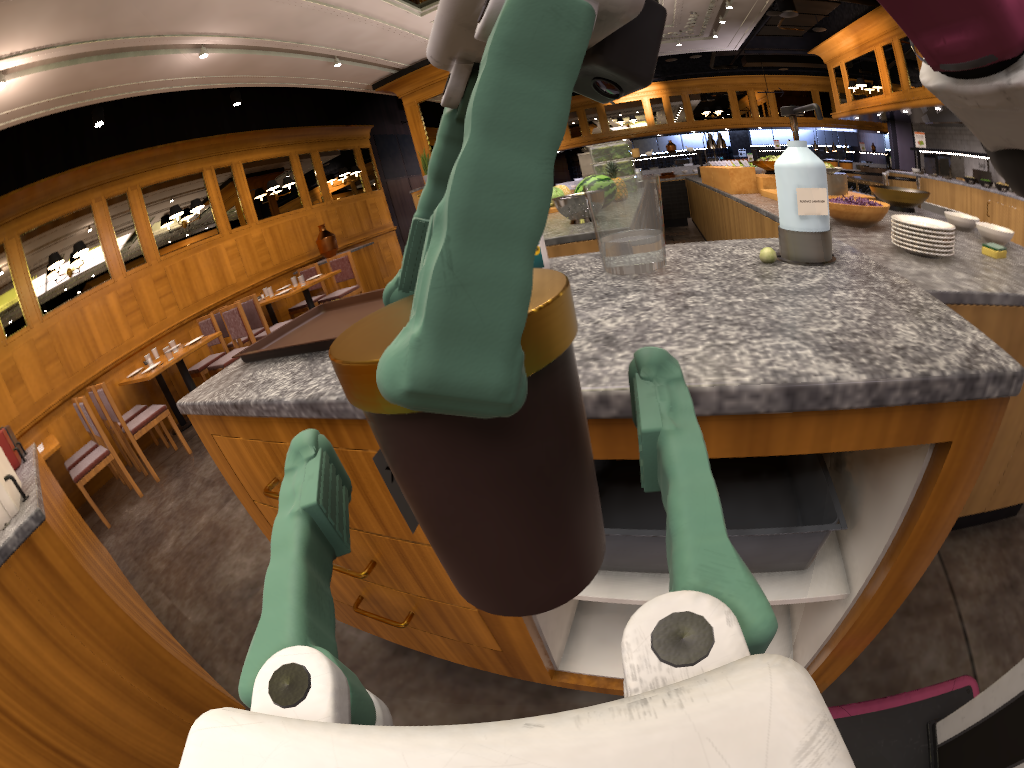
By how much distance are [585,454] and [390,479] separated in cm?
7.3

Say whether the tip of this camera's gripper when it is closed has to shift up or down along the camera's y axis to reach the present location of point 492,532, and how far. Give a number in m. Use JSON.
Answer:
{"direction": "down", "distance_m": 0.031}

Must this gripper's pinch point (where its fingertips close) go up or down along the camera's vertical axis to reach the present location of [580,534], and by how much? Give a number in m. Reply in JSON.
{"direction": "down", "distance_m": 0.039}

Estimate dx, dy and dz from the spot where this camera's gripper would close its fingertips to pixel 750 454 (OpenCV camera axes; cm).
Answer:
(21.7, 4.7, 17.4)

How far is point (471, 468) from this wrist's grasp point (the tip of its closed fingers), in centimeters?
2.8

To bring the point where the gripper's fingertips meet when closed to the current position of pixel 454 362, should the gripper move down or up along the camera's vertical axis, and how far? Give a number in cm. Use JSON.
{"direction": "up", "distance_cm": 1.8}

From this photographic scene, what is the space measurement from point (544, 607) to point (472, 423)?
0.09 meters

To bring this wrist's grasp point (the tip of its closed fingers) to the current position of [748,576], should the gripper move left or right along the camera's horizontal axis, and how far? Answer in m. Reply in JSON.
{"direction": "right", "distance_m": 0.050}

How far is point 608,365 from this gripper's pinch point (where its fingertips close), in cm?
23.5

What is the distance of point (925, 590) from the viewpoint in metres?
0.62

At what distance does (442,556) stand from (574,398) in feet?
0.25

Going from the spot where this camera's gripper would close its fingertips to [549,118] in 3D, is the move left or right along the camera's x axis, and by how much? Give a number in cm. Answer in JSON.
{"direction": "right", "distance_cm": 1.8}

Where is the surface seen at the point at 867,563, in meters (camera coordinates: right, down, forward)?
(0.477, 0.241, 0.363)

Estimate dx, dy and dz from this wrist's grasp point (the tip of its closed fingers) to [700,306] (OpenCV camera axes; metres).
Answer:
(0.222, -0.101, 0.285)

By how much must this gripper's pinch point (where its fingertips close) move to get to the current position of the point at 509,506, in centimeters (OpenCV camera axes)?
(1.0, 2.2, -2.0)

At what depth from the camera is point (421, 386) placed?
74 mm

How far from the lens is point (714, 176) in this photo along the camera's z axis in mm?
2761

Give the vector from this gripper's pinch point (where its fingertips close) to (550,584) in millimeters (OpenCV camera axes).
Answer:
(25, 58, 0)

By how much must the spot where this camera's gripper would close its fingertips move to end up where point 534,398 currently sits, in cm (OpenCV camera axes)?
(1.7, -1.0, -2.8)

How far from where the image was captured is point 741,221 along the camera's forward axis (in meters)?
2.04
